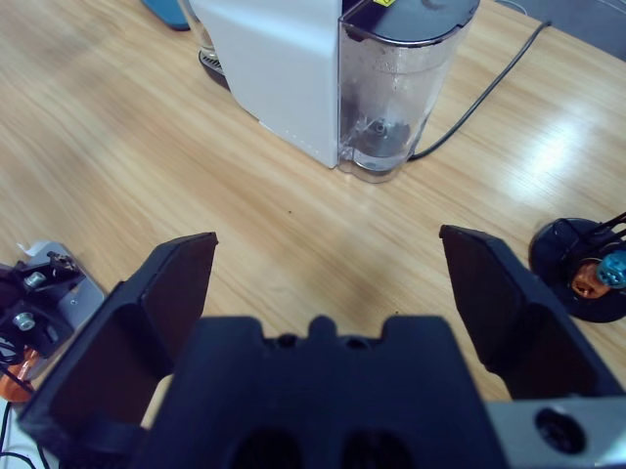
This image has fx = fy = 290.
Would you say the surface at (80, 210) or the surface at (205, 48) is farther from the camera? The surface at (205, 48).
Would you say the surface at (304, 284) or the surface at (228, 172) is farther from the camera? The surface at (228, 172).
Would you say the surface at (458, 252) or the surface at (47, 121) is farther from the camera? The surface at (47, 121).
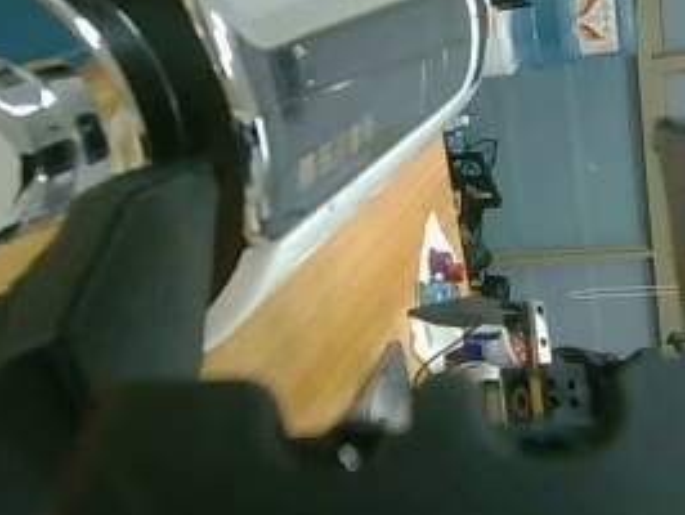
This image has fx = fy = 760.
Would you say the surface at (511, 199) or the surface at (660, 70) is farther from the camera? The surface at (511, 199).
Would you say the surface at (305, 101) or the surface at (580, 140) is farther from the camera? The surface at (580, 140).
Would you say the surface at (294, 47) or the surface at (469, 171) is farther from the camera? The surface at (469, 171).
